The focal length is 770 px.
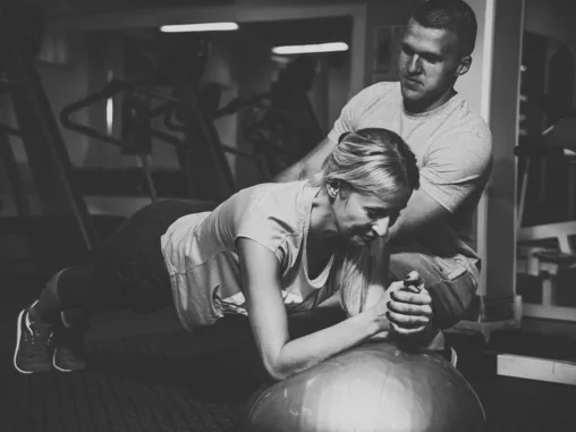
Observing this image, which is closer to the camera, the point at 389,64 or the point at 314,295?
the point at 314,295

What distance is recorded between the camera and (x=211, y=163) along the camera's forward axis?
4.69 meters

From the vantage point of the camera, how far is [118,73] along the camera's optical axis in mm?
6942

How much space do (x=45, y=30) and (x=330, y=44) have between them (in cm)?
256

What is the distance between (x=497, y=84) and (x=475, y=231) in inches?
23.2

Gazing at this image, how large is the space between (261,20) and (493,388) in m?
4.65

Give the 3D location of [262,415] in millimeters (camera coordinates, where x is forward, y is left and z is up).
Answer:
(1373, 46, -356)

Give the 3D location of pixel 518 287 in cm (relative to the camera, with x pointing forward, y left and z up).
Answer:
(480, -143, -44)

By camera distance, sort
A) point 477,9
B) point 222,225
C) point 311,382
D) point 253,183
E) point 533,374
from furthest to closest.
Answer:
point 253,183 > point 477,9 > point 533,374 > point 222,225 > point 311,382

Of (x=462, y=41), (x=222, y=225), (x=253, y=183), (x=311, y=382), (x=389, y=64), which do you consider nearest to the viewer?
(x=311, y=382)

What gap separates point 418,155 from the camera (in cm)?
208

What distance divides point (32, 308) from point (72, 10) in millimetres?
5226

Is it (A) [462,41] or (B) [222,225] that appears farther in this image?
(A) [462,41]

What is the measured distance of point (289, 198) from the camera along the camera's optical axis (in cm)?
155

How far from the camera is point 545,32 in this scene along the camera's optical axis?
5.19m

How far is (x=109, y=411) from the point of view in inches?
77.6

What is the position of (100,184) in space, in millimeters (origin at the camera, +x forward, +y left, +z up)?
(6822, 1669, 282)

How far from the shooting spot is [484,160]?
6.61 feet

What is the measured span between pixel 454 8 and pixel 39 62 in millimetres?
5424

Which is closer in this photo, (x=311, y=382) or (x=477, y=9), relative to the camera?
(x=311, y=382)

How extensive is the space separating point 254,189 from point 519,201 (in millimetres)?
2449

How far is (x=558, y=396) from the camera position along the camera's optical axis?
2.29 m

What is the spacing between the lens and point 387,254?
165 centimetres
